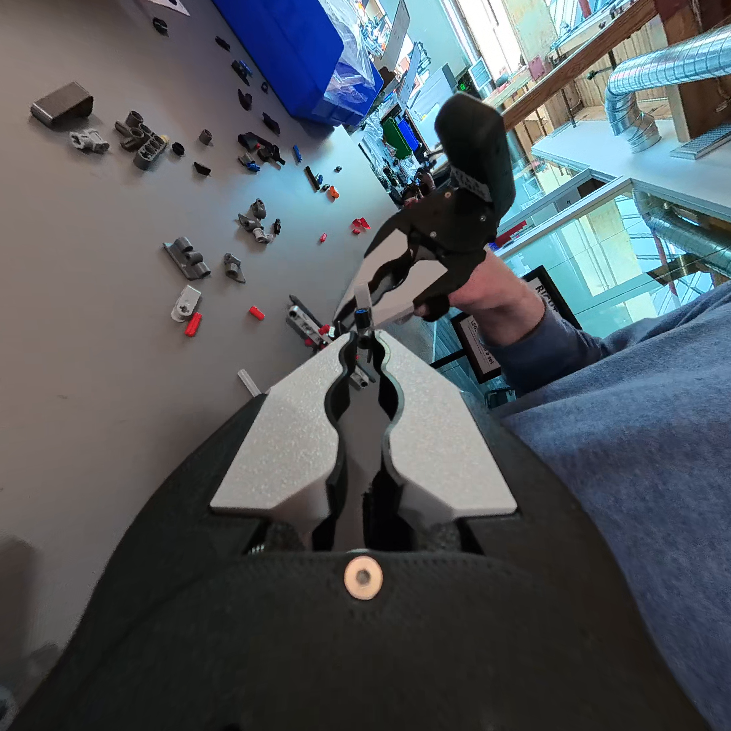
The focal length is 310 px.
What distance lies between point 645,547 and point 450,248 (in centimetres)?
22.7

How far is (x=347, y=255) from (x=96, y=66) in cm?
23.8

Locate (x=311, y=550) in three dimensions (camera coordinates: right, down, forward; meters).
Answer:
(-0.030, 0.103, 0.171)

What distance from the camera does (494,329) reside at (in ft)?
1.206

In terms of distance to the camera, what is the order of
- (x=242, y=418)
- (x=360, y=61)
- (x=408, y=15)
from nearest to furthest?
(x=242, y=418), (x=360, y=61), (x=408, y=15)

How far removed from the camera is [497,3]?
4336 millimetres

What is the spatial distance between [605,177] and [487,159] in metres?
5.155

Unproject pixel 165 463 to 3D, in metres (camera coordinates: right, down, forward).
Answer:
(-0.087, 0.043, 0.134)

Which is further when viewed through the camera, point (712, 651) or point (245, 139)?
point (245, 139)

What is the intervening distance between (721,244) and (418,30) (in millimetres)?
5053

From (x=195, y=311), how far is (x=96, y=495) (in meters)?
0.102

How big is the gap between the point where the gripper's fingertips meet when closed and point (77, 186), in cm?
16.3

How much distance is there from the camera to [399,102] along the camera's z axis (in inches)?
99.84

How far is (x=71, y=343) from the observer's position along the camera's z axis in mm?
126

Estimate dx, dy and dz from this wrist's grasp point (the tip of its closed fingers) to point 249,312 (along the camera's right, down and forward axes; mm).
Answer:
(-79, -21, 57)

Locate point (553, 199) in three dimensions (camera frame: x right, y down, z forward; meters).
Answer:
(2.708, -2.385, 4.412)

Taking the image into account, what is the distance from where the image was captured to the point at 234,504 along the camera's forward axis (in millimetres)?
64

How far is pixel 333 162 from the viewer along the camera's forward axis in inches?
18.53

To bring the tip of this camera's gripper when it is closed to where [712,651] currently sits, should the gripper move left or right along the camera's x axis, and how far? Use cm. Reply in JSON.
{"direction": "right", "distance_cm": 14.3}

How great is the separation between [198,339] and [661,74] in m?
4.099

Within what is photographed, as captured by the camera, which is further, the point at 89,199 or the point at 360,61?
the point at 360,61

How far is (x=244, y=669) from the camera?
0.040 metres

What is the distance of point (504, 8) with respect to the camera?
431.7 centimetres

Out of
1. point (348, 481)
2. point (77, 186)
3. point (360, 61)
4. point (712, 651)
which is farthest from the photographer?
point (360, 61)

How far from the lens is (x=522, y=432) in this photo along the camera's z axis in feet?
0.832

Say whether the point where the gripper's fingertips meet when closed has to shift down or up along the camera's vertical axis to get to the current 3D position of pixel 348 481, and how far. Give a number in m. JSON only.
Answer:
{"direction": "down", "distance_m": 0.097}

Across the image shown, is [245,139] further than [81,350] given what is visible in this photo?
Yes
